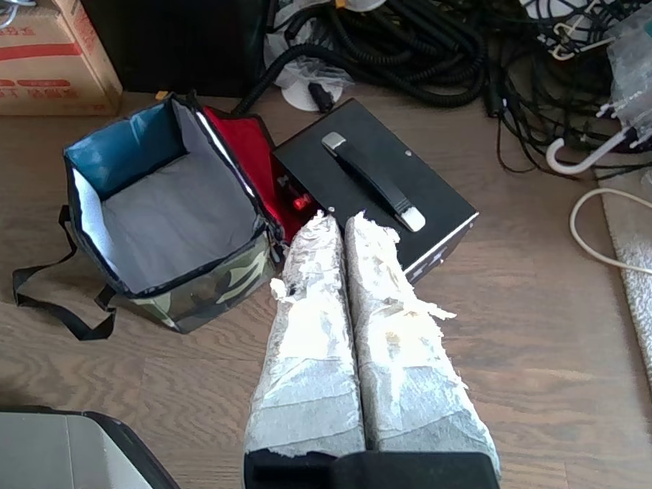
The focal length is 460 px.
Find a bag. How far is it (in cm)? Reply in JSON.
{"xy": [183, 228], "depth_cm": 79.3}
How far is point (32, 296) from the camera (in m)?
0.759
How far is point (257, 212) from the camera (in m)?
0.634
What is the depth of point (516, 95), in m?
0.870
